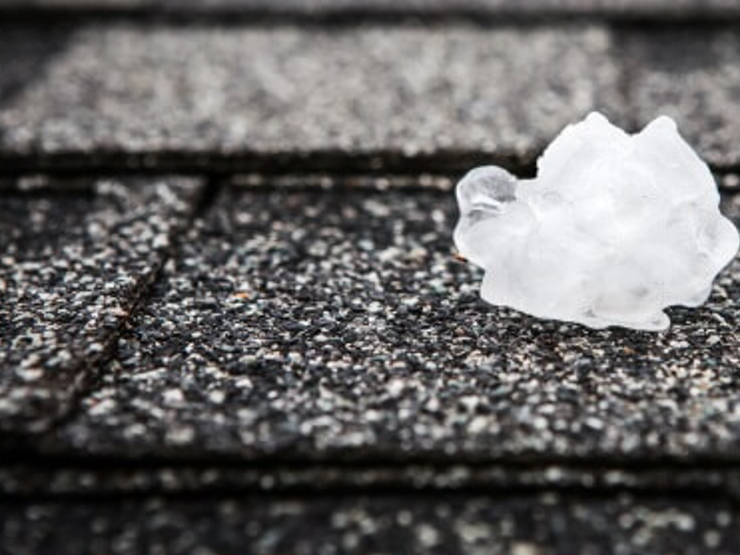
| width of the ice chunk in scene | 2 inches |
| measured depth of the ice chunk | 11 inches |
